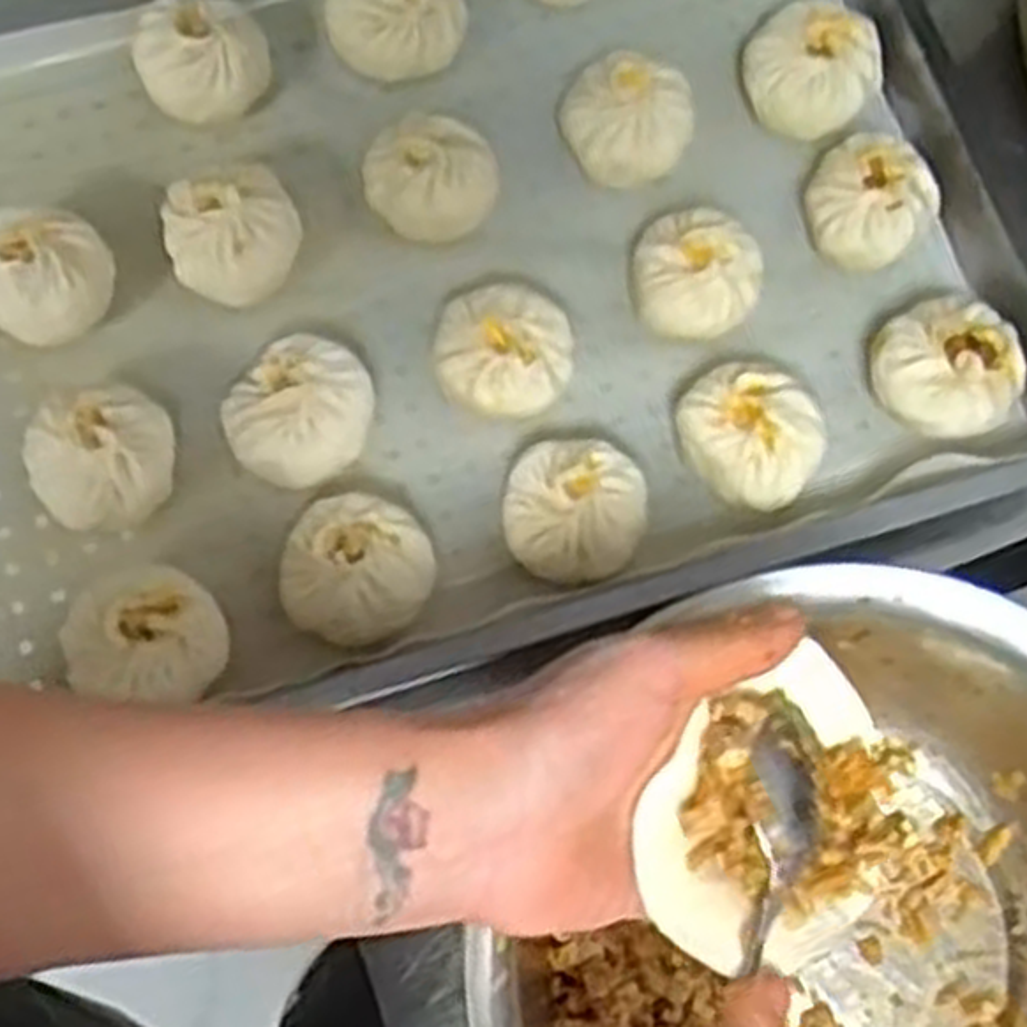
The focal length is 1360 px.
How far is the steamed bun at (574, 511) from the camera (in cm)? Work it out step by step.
Endpoints: (501, 513), (649, 513)
Real size ≈ 6.4 cm
Size in the image = 649 − 501 = 148 px
Depth = focal length × real size / size in the image = 1360 × 6.4 / 148 = 58.8 cm
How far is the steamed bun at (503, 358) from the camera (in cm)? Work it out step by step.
Endpoints: (431, 349), (574, 349)
Real size ≈ 6.4 cm
Size in the image = 574 − 431 = 143 px
Depth = focal length × real size / size in the image = 1360 × 6.4 / 143 = 60.9 cm
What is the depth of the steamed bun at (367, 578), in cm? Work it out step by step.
Endpoints: (277, 572), (437, 571)
Real size ≈ 6.8 cm
Size in the image = √((437 − 277)² + (572 − 571)²) = 160 px
Depth = focal length × real size / size in the image = 1360 × 6.8 / 160 = 57.8 cm
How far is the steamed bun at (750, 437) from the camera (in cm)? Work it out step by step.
Endpoints: (675, 430), (826, 430)
Real size ≈ 6.6 cm
Size in the image = 826 − 675 = 151 px
Depth = focal length × real size / size in the image = 1360 × 6.6 / 151 = 59.4 cm
